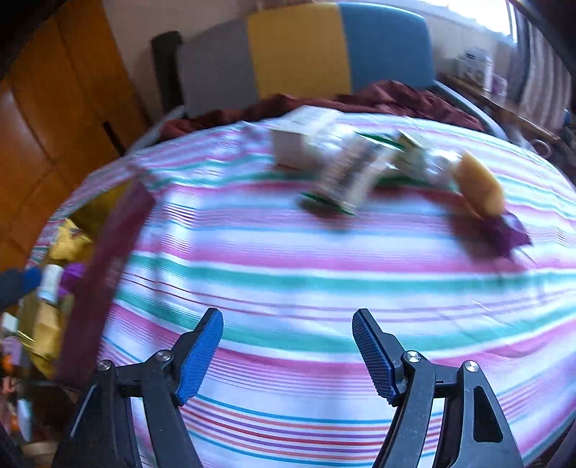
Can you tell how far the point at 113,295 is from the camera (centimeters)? 18.1
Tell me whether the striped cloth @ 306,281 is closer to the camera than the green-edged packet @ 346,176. yes
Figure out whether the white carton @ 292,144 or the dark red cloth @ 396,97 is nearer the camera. white carton
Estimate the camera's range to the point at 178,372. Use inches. 2.5
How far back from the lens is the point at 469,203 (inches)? 6.6
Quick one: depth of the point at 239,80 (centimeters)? 69.4
